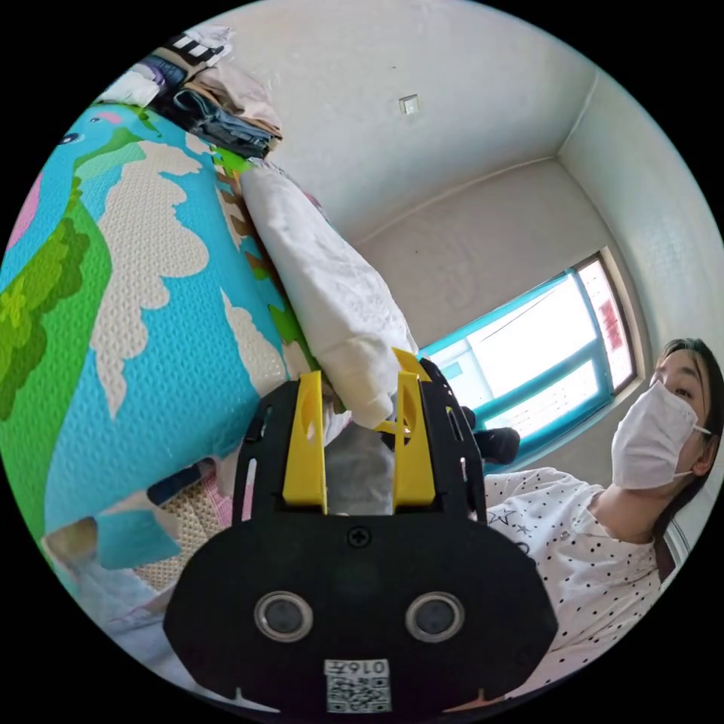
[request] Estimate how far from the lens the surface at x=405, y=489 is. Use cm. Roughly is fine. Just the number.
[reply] 6
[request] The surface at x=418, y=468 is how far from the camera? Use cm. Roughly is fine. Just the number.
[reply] 7
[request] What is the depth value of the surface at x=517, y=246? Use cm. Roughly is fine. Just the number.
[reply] 173
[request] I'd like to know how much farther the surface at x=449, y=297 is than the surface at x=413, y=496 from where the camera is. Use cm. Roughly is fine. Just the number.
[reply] 205
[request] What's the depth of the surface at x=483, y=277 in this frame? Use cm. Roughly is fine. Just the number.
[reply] 195
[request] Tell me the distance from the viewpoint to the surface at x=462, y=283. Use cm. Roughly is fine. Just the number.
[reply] 204
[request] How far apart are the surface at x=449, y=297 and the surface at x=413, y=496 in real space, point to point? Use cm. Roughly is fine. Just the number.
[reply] 238
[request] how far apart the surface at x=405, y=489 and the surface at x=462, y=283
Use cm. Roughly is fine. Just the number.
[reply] 242
